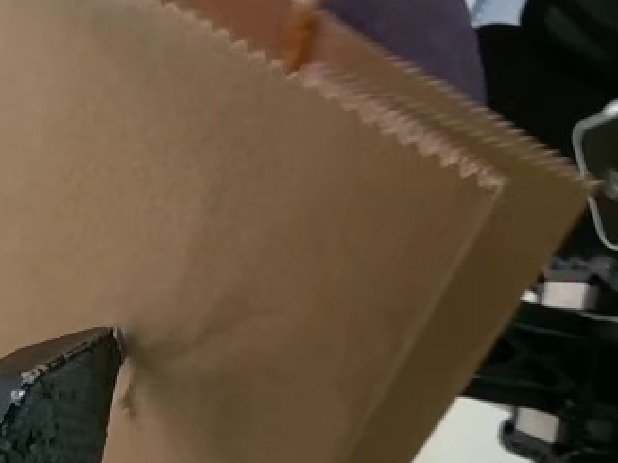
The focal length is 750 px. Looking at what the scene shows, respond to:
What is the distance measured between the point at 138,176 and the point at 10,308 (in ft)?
0.101

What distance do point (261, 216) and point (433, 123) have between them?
2.3 cm

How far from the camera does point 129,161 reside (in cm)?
10.0

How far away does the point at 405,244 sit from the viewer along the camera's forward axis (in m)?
0.085

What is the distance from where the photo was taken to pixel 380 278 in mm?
87

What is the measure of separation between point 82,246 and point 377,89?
0.149 feet

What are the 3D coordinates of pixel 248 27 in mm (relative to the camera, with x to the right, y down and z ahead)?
(-8, -27, 103)

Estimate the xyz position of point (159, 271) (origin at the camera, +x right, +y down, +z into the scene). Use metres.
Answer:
(-0.020, 0.005, 0.099)

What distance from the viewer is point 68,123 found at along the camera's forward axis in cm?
10.4

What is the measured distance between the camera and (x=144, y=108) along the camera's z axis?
0.099m

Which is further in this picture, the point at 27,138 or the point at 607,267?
the point at 607,267

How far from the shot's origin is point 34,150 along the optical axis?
10.6cm

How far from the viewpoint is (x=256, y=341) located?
95 mm

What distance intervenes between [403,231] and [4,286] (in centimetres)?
6.2

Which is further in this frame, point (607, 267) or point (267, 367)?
point (607, 267)

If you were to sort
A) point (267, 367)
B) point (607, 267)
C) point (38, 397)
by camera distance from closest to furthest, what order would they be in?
point (38, 397)
point (267, 367)
point (607, 267)

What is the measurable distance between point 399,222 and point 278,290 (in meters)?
0.018

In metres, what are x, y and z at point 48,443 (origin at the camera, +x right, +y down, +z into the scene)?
(-0.026, 0.021, 0.073)

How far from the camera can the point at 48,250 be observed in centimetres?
10.7

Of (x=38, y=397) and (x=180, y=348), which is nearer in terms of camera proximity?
(x=38, y=397)

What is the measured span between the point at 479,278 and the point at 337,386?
0.022 m

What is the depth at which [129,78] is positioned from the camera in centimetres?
9.9

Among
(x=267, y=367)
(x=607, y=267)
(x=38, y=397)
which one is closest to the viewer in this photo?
(x=38, y=397)
